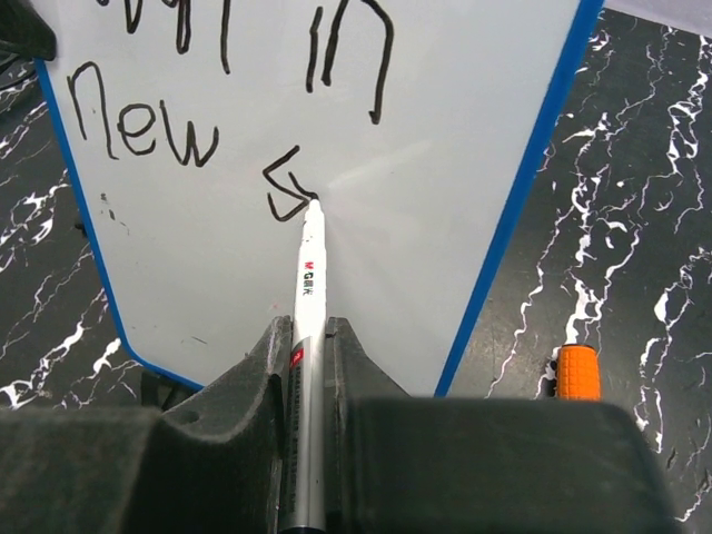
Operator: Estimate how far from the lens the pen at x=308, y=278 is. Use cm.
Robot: 15.6 cm.
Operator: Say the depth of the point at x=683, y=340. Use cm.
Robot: That's 36.2 cm.
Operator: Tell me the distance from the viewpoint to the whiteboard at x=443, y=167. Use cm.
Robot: Depth: 16.9 cm.
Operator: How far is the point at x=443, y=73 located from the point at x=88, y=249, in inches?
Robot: Best guess: 14.3 in.
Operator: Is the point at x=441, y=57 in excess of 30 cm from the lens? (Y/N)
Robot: N
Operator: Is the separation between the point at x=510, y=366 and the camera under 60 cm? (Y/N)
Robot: Y
